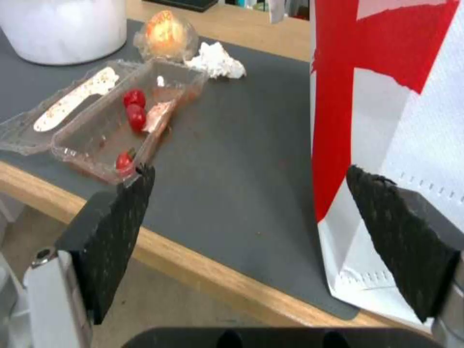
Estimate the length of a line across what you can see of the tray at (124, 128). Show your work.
Physical size ≈ 20.1 cm
Opposite edges: (77, 167), (197, 70)
Size in the image = sqrt((197 - 77)^2 + (167 - 70)^2) = 154 px
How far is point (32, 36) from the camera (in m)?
0.365
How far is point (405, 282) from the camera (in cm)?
8.7
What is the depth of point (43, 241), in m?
1.032
